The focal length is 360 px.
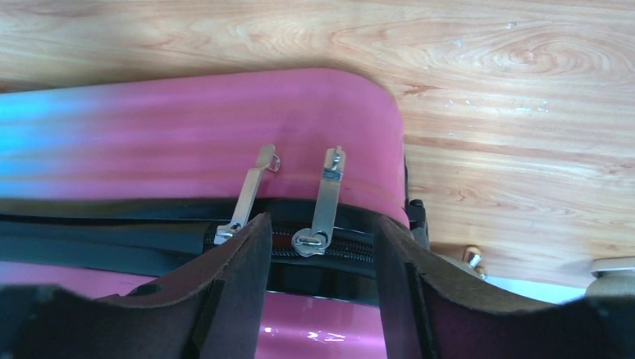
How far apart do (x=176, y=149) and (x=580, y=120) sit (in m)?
0.266

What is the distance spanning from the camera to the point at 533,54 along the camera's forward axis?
0.646 feet

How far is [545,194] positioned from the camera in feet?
1.124

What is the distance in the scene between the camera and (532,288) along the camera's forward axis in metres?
0.670

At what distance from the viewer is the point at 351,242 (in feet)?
0.534

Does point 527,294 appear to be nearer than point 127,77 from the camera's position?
No

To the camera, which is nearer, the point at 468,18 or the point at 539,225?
the point at 468,18

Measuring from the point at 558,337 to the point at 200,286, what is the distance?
2.52 inches

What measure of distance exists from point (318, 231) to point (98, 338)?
11.9 centimetres

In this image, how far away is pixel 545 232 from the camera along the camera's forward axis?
42.9cm

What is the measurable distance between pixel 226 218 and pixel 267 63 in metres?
0.117

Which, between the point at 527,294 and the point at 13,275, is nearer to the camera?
the point at 13,275

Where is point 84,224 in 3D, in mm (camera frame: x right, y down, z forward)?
(-123, 24, 189)

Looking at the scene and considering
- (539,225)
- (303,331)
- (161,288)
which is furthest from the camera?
(539,225)

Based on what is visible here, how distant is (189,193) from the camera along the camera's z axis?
18.5 cm

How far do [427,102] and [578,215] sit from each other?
256 mm

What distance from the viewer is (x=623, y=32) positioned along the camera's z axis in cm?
17.6

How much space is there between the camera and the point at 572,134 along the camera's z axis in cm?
25.4

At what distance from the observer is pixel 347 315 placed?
0.514 ft

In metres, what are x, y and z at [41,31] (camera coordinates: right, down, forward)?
(-0.189, -0.101, 0.244)

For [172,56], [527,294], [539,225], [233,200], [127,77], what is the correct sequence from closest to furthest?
[233,200] < [172,56] < [127,77] < [539,225] < [527,294]

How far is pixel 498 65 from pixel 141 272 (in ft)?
0.748

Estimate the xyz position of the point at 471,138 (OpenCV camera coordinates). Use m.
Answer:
(0.123, -0.032, 0.279)
